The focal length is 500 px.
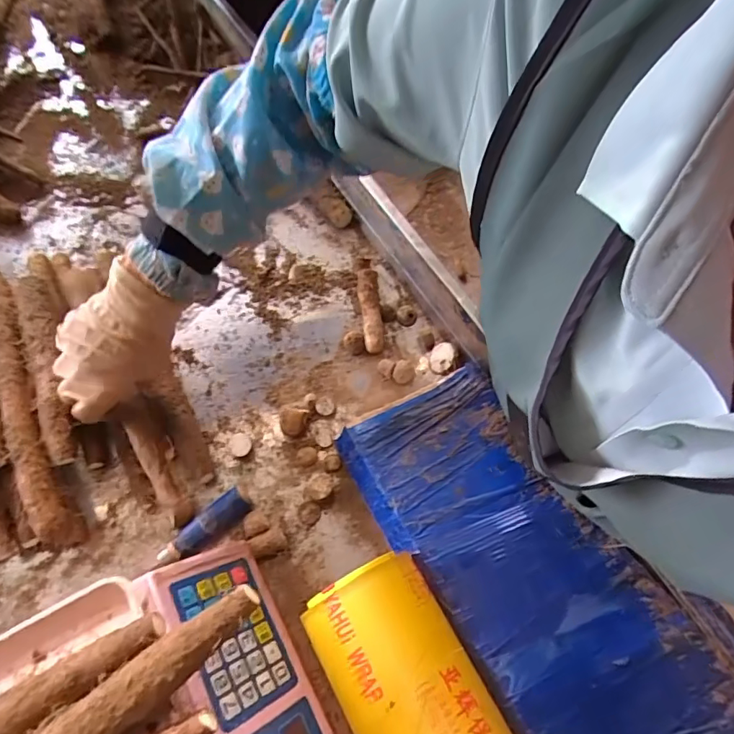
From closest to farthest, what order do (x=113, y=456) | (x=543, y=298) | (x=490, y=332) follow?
1. (x=543, y=298)
2. (x=490, y=332)
3. (x=113, y=456)

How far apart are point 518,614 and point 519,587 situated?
0.81 inches

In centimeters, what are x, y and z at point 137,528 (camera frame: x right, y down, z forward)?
(-22.6, 15.9, 49.7)

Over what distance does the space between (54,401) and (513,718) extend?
485 mm

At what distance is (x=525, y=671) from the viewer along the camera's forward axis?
0.400 m

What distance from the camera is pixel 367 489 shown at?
481mm

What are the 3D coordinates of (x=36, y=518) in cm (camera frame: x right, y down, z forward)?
(-29.5, 13.6, 45.1)

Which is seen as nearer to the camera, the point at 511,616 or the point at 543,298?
the point at 543,298

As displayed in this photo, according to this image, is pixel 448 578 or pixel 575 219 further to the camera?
pixel 448 578

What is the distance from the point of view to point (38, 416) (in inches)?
19.59

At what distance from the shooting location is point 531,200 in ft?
0.775

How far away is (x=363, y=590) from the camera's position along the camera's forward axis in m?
0.386

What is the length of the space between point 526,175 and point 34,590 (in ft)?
1.771

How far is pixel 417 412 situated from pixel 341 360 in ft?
0.413

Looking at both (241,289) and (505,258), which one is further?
(241,289)

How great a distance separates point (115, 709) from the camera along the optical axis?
296mm

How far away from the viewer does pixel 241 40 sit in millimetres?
816

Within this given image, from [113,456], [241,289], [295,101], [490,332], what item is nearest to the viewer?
[490,332]

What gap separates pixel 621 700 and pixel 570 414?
281 millimetres

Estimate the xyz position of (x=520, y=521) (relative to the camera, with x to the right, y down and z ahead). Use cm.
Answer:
(13.7, 13.8, 45.1)

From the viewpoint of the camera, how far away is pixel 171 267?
40.6 cm

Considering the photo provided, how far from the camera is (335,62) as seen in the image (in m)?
0.300

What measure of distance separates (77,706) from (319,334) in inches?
15.60
